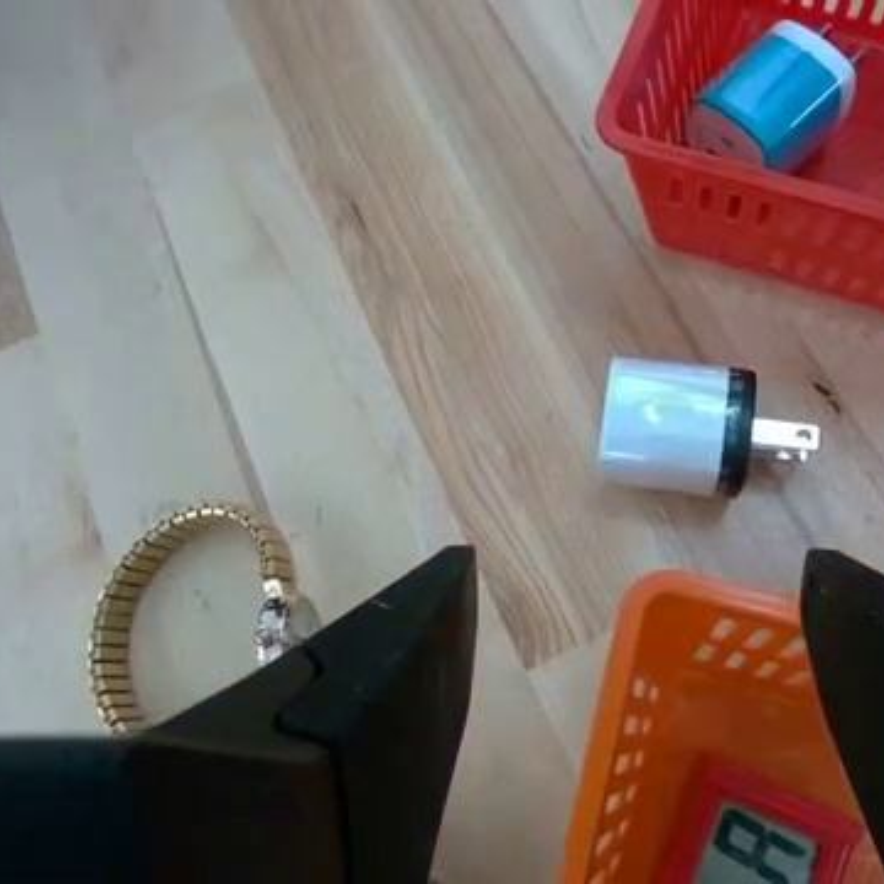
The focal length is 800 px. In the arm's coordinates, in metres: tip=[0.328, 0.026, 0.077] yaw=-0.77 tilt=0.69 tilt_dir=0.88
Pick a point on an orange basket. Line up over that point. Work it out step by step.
Orange basket: at (708, 686)
Where the gripper would land: (634, 609)
Offset right in the image ≈ 0.018 m
Offset up in the image ≈ -0.012 m
Image right, in the arm's axes = (cos(yaw), sin(yaw)) = (cos(-0.77), sin(-0.77)) = (0.718, -0.696)
Image up, in the arm's axes = (-sin(yaw), cos(yaw)) = (0.696, 0.718)
Move = offset right × image right + offset up × image up = 0.018 × (0.718, -0.696) + (-0.012) × (0.696, 0.718) = (0.005, -0.021) m
Goal = tip + move = (0.328, 0.026) + (0.005, -0.021) = (0.333, 0.005) m
Length of the move = √(0.005² + (-0.021)²) = 0.022 m
Already lined up (within 0.02 m)? 0.022 ≥ 0.02, so no
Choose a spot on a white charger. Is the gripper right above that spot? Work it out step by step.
White charger: at (681, 440)
Where the gripper would land: (634, 609)
Offset right in the image ≈ 0.012 m
Offset up in the image ≈ 0.041 m
Image right, in the arm's axes = (cos(yaw), sin(yaw)) = (cos(-0.77), sin(-0.77)) = (0.718, -0.696)
Image up, in the arm's axes = (-sin(yaw), cos(yaw)) = (0.696, 0.718)
Move = offset right × image right + offset up × image up = 0.012 × (0.718, -0.696) + 0.041 × (0.696, 0.718) = (0.037, 0.021) m
Goal = tip + move = (0.328, 0.026) + (0.037, 0.021) = (0.365, 0.047) m
Length of the move = √(0.037² + 0.021²) = 0.043 m
Lined up (within 0.02 m)? 0.043 ≥ 0.02, so no
